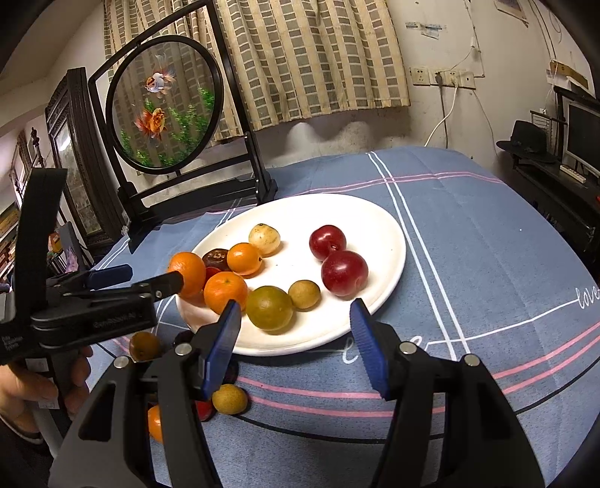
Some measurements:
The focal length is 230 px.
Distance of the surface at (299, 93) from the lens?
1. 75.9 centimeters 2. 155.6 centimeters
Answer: 1
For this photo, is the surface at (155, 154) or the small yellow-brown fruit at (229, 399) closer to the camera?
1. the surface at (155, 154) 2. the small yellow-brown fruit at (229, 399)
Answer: 2
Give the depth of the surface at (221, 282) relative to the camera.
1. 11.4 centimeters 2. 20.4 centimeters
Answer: 2
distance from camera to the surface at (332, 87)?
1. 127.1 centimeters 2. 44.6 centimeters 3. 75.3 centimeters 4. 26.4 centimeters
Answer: 3
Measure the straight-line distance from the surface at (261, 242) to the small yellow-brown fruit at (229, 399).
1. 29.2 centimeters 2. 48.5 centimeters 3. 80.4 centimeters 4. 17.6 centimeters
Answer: 4
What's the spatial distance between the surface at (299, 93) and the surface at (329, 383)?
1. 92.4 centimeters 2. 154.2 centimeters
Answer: 1
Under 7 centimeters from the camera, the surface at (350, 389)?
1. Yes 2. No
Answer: 2
